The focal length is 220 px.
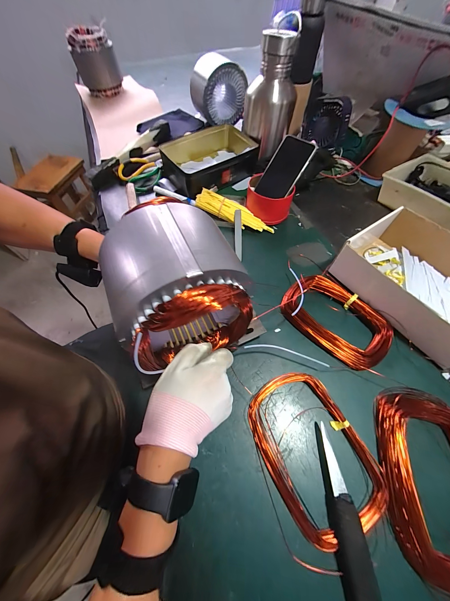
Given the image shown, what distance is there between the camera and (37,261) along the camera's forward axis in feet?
4.906

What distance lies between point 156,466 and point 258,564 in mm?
173

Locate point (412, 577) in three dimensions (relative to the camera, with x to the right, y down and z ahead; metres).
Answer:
(0.198, 0.291, 0.227)

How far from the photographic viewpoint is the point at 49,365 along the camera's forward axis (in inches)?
10.64

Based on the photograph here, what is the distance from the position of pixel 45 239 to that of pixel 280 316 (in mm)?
393

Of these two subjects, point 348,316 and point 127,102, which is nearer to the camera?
point 348,316

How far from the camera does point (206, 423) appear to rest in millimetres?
225

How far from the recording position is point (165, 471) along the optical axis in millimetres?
199

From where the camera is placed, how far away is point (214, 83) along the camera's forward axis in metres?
0.614

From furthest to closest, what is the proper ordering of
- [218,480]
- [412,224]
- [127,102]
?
[127,102] → [412,224] → [218,480]

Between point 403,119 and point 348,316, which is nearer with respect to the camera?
point 348,316

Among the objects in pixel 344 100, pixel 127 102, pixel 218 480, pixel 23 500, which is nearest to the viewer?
pixel 23 500

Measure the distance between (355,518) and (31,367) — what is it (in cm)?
39.9

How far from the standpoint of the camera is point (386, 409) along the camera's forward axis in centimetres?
30.5

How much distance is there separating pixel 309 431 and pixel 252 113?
684mm

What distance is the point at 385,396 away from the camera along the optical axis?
31.6 cm

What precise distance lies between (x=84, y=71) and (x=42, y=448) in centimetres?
123.4

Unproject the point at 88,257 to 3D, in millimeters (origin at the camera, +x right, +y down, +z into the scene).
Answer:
(-217, -68, 344)

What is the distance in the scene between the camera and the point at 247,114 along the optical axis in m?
0.544

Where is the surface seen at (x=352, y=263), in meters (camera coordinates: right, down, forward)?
(0.224, -0.065, 0.380)

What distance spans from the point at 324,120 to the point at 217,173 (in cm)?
35.2

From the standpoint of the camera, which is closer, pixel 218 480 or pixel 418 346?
pixel 218 480

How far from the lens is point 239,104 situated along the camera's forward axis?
0.685 metres
